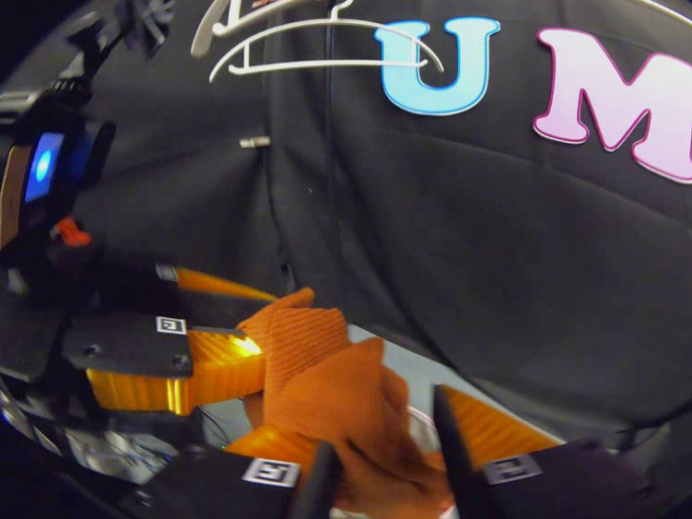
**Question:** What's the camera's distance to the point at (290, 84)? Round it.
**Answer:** It's 80 cm away.

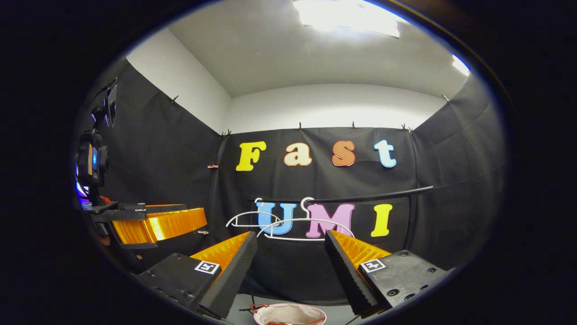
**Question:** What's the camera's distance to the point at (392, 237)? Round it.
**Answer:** It's 76 cm away.

